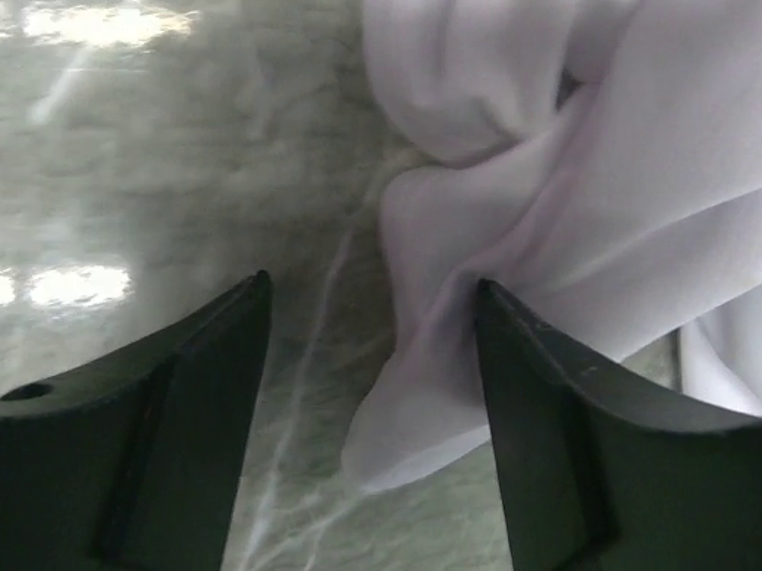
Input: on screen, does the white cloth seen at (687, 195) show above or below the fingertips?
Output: Above.
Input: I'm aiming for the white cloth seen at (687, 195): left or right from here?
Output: Right.
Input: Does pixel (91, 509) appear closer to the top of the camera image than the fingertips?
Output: No.
